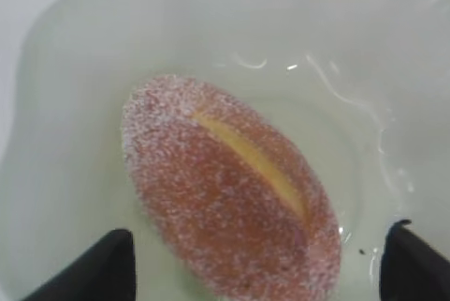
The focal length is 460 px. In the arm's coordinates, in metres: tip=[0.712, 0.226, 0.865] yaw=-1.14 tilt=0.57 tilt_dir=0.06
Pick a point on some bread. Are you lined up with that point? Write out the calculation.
Bread: at (231, 192)
Spot straight below the gripper: (225, 247)
Gap right in the image ≈ 0.000 m
Gap up in the image ≈ 0.020 m
Image right, in the arm's axes = (cos(yaw), sin(yaw)) = (cos(-1.14), sin(-1.14)) = (0.418, -0.909)
Image up, in the arm's axes = (-sin(yaw), cos(yaw)) = (0.909, 0.418)
Move = gap right × image right + gap up × image up = 0.000 × (0.418, -0.909) + 0.020 × (0.909, 0.418) = (0.018, 0.008) m
Target = tip + move = (0.712, 0.226) + (0.018, 0.008) = (0.730, 0.234) m
Distance to move = √(0.018² + 0.008²) = 0.01970 m
Lined up (within 0.02 m)? 0.01970 < 0.02, so yes
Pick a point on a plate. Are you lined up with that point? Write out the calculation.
Plate: at (438, 118)
Spot straight below the gripper: (225, 247)
Gap right in the image ≈ 0.105 m
Gap up in the image ≈ 0.058 m
Image right, in the arm's axes = (cos(yaw), sin(yaw)) = (cos(-1.14), sin(-1.14)) = (0.418, -0.909)
Image up, in the arm's axes = (-sin(yaw), cos(yaw)) = (0.909, 0.418)
Move = gap right × image right + gap up × image up = 0.105 × (0.418, -0.909) + 0.058 × (0.909, 0.418) = (0.097, -0.071) m
Target = tip + move = (0.712, 0.226) + (0.097, -0.071) = (0.809, 0.155) m
Distance to move = √(0.097² + (-0.071)²) = 0.120 m
Lined up (within 0.02 m)? 0.120 ≥ 0.02, so no
